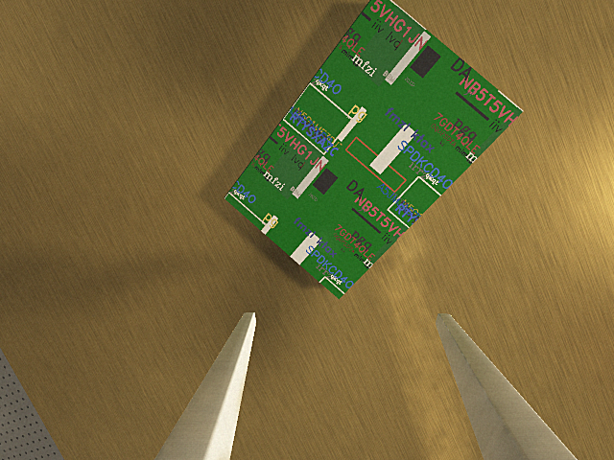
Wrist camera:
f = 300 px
Work out how far pixel (39, 120) is from the camera's viewpoint. Give it in cm.
=> 28.7 cm
Guess how far the book at (368, 146) is from the lens. Give it in cm.
=> 21.8 cm
How far does the camera sit from pixel (132, 51), in cm?
=> 25.7 cm
From this vantage point, how far off is pixel (30, 265), in cm?
=> 32.1 cm
How far does pixel (571, 319) lie from the point of view of this shot, in cm?
=> 23.0 cm
As seen in the photo, which lies farther from the camera: pixel (96, 103) or pixel (481, 81)?
=> pixel (96, 103)
